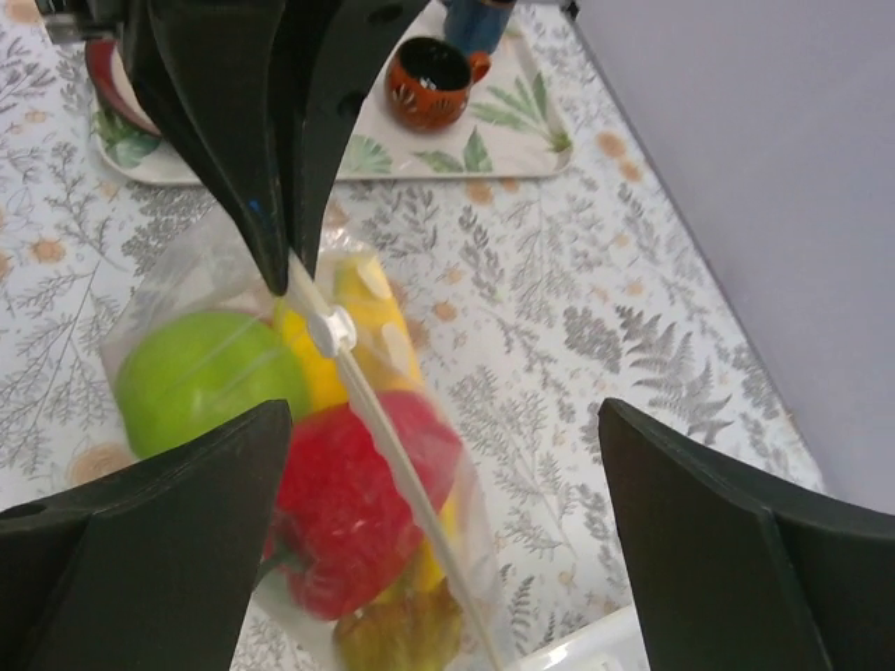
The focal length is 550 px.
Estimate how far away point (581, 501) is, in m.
0.443
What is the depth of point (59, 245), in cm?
40.3
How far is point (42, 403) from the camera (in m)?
0.358
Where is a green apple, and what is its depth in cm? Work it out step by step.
Location: (203, 369)
Endpoints: (117, 399), (293, 353)
Span in the image = √((293 - 117)² + (399 - 353)²) = 182 px
True span ≈ 7.2 cm
Distance from the camera = focal length · true span / span in the image = 550 · 7.2 / 182 = 21.8 cm
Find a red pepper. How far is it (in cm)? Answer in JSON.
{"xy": [343, 517], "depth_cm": 20.0}
